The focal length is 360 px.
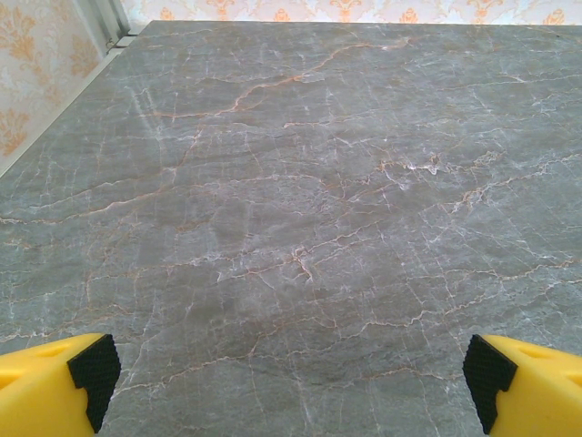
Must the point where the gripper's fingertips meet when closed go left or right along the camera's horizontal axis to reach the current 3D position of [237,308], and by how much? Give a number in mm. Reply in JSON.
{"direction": "left", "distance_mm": 26}

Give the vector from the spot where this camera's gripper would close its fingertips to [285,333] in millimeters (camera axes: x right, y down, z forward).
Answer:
(-2, 20, 77)

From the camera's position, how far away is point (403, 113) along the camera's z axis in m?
0.271

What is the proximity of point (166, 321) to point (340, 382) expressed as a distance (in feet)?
0.292

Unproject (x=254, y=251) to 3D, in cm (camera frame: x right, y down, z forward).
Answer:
(-1.8, 1.8, 20.2)

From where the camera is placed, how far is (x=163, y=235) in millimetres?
214

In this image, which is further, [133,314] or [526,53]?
[526,53]

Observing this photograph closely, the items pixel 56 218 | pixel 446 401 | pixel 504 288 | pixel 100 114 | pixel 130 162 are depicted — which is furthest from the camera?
pixel 100 114

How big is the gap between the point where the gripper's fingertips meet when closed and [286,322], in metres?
0.082

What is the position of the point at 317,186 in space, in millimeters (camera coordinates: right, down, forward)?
(20, -21, 230)

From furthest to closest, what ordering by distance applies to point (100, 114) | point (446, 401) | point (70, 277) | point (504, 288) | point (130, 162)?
point (100, 114) → point (130, 162) → point (70, 277) → point (504, 288) → point (446, 401)

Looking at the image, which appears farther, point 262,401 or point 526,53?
point 526,53

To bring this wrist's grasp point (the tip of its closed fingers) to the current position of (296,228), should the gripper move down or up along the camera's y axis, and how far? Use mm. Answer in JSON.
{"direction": "up", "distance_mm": 29}

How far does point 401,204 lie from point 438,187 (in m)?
0.029

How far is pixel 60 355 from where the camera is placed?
7.6 centimetres

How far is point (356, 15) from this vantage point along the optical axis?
1.260ft

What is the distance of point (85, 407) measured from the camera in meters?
0.081

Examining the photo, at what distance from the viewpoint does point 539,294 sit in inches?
6.85

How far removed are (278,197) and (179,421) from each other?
0.432ft

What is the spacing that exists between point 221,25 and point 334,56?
14.4cm

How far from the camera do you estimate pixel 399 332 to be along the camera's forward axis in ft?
0.549

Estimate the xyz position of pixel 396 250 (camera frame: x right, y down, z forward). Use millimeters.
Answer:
(60, 17, 196)

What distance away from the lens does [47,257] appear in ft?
0.686

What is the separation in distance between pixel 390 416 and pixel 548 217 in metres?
0.147

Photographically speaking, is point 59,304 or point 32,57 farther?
point 32,57

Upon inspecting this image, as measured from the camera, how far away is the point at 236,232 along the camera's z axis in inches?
8.30

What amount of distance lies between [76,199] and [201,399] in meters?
0.160
